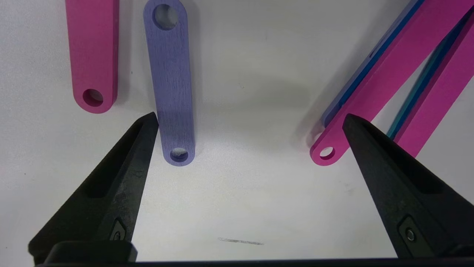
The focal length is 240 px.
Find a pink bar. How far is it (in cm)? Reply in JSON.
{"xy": [92, 55], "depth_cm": 10.3}
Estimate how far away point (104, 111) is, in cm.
11.6
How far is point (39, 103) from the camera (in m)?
0.117
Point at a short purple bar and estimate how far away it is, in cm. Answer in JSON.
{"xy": [170, 82], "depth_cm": 11.3}
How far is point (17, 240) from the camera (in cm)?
16.1
